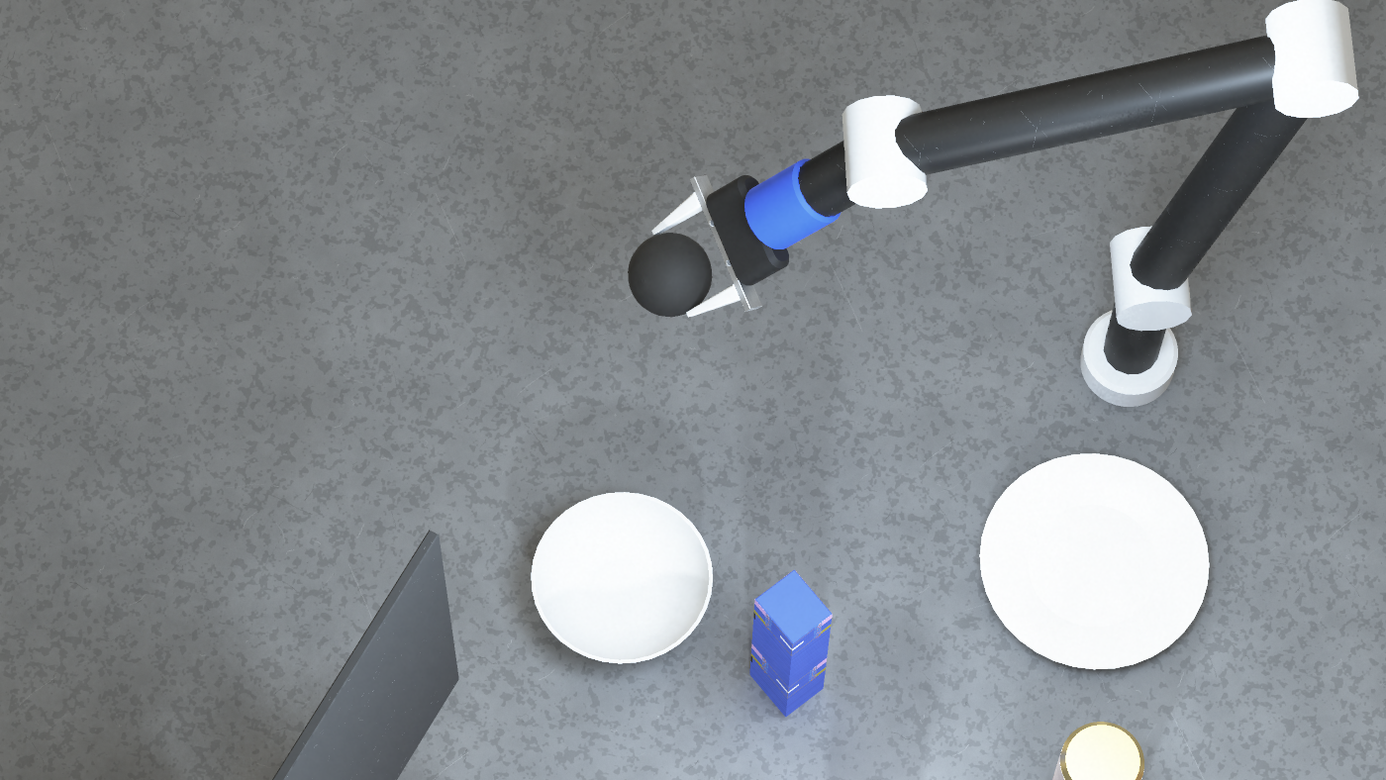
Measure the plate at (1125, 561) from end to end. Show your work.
True size ≈ 18.7 cm
Edges: (980, 561), (1208, 561)
Size in the image = 1208 - 980 = 228 px
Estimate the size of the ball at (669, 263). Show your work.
True size ≈ 6.5 cm
Edges: (669, 233), (669, 316)
Size in the image = 316 - 233 = 83 px
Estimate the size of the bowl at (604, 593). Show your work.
True size ≈ 14.4 cm
Edges: (559, 639), (683, 516)
Size in the image = √((683 - 559)² + (639 - 516)²) = 175 px
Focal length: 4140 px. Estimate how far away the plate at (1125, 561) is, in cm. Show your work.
Distance from the camera = focal length · true size / size in the image = 4140 · 18.7 / 228 = 339.6 cm
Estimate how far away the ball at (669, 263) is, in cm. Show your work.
Distance from the camera = focal length · true size / size in the image = 4140 · 6.5 / 83 = 324.2 cm
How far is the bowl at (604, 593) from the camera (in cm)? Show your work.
Distance from the camera = focal length · true size / size in the image = 4140 · 14.4 / 175 = 340.7 cm
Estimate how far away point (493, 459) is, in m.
3.447
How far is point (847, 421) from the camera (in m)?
3.463
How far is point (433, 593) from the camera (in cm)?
300.7
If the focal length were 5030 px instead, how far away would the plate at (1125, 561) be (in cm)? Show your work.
Distance from the camera = focal length · true size / size in the image = 5030 · 18.7 / 228 = 412.5 cm
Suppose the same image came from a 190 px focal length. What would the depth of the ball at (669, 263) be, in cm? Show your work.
Distance from the camera = focal length · true size / size in the image = 190 · 6.5 / 83 = 14.9 cm
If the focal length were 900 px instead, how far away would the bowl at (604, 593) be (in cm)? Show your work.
Distance from the camera = focal length · true size / size in the image = 900 · 14.4 / 175 = 74.1 cm
